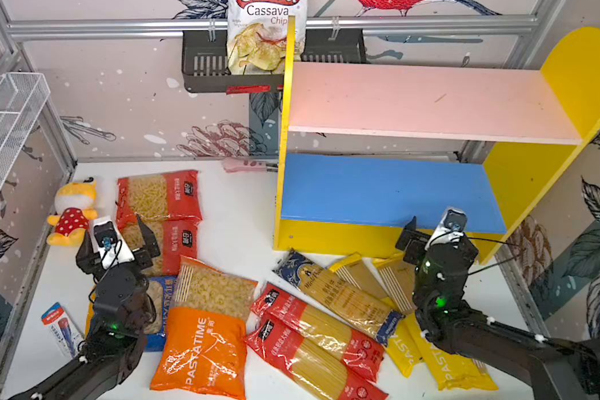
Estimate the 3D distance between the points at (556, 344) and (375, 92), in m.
0.483
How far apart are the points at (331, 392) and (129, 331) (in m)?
0.410
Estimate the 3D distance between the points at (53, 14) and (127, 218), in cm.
50.3
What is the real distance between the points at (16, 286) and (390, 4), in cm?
110.7
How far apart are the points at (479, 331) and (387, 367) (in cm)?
30.5
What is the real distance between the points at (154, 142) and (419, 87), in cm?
74.9
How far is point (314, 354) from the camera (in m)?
0.833
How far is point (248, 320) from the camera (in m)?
0.907
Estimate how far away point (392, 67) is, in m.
0.846
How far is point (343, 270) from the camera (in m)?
0.965
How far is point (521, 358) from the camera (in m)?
0.509
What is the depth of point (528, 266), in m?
1.008
